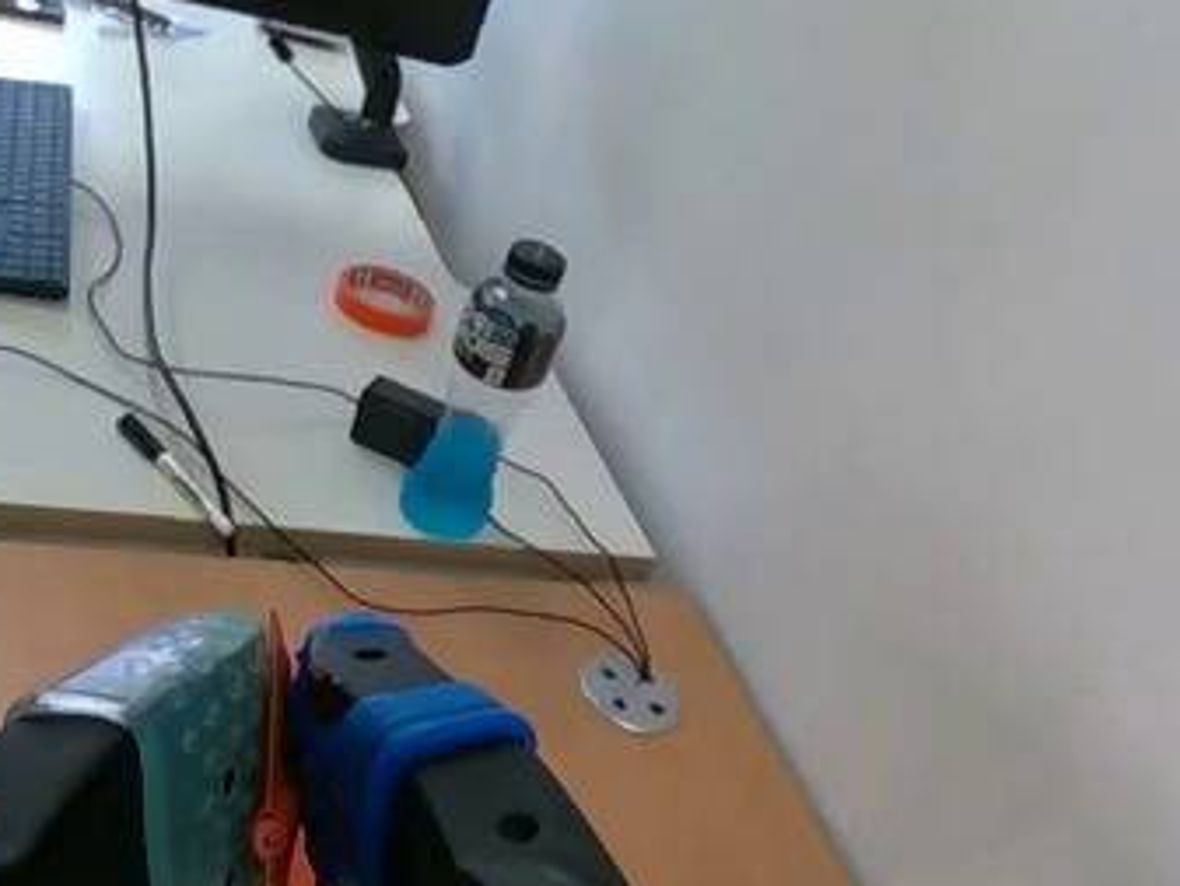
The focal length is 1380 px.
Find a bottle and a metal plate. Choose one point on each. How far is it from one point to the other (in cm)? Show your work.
Bottle: pixel (512, 323), depth ≈ 89.6 cm
Metal plate: pixel (635, 702), depth ≈ 94.2 cm
Offset across the image ≈ 26.4 cm
Depth offset = 94.2 - 89.6 = 4.6 cm
Distance = sqrt(offset across the image^2 + depth offset^2) = sqrt(26.4^2 + 4.6^2) = 26.8 cm
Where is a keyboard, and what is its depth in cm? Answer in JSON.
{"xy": [5, 166], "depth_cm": 120.5}
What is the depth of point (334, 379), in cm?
112.3
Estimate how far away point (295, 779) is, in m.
0.126
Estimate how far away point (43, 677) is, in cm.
80.0
